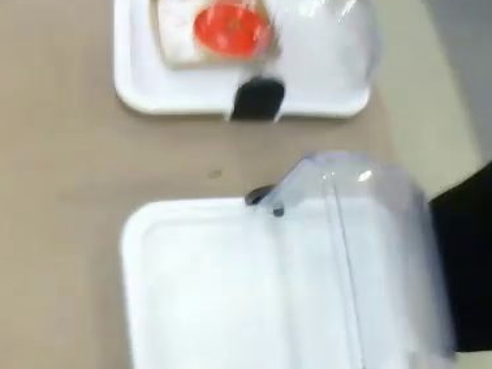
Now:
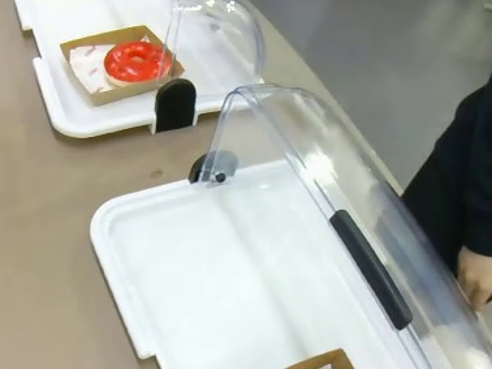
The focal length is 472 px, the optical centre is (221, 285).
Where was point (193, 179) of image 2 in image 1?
[250, 201]
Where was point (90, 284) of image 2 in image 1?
[110, 288]
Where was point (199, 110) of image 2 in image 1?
[284, 110]
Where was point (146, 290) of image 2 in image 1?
[164, 312]
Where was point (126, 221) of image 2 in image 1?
[165, 229]
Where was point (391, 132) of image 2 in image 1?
[491, 126]
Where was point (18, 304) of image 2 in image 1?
[33, 290]
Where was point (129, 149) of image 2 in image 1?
[194, 135]
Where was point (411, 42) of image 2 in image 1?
out of view
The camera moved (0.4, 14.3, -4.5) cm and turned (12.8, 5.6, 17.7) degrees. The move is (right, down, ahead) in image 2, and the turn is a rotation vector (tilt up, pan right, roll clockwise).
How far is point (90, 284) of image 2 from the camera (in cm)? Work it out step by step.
Same point in image 1: (110, 288)
Lens distortion: small
Corrected for the turn = (110, 288) rotated by (-12.8, -5.6, -17.7) degrees = (79, 439)
Parallax in y = 439 - 284 = 155 px
Pixels from centre = 439 - 285 = 154 px
Depth = (focal length · move down - pixels from centre · move ahead) / parallax = (472 · 14.3 - 154 · (-4.5)) / 155 = (6749.6 - (-693)) / 155 = 7442.6 / 155 = 48.0 cm
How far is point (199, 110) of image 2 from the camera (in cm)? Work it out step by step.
Same point in image 1: (284, 110)
Lens distortion: too large to triangulate
Depth ≈ 59.5 cm
